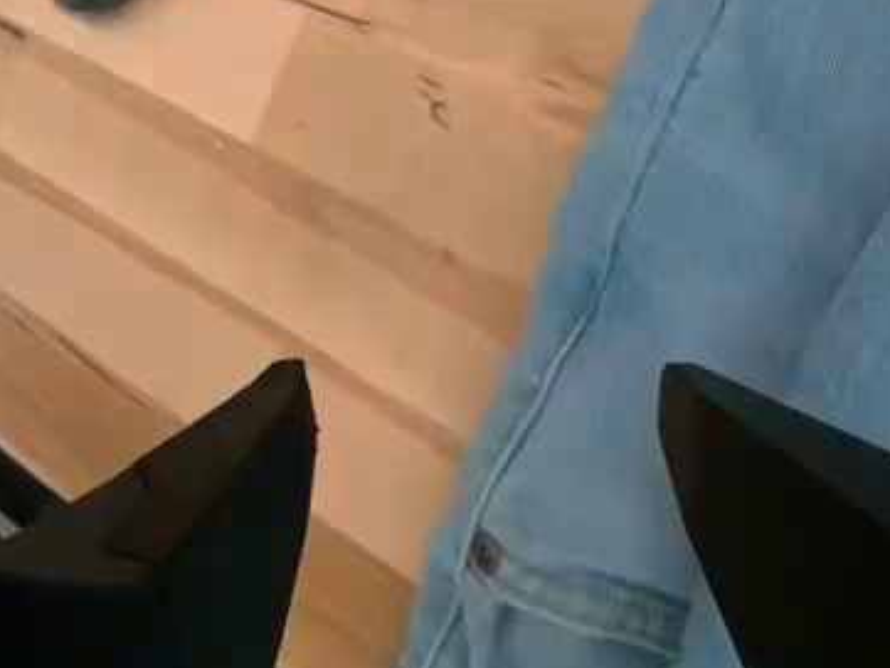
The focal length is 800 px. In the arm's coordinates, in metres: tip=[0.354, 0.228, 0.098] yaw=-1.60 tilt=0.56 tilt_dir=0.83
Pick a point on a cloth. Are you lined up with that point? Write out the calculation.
Cloth: pixel (886, 220)
Spot straight below the gripper: (623, 339)
Gap right in the picture ≈ 0.053 m
Gap up in the picture ≈ 0.027 m
Picture right, in the arm's axes = (cos(yaw), sin(yaw)) = (cos(-1.60), sin(-1.60)) = (-0.029, -1.000)
Picture up, in the arm's axes = (-sin(yaw), cos(yaw)) = (1.000, -0.029)
Move = gap right × picture right + gap up × picture up = 0.053 × (-0.029, -1.000) + 0.027 × (1.000, -0.029) = (0.025, -0.054) m
Goal = tip + move = (0.354, 0.228) + (0.025, -0.054) = (0.379, 0.174) m
Length of the move = √(0.025² + (-0.054)²) = 0.060 m
Lined up (within 0.02 m)? 0.060 ≥ 0.02, so no
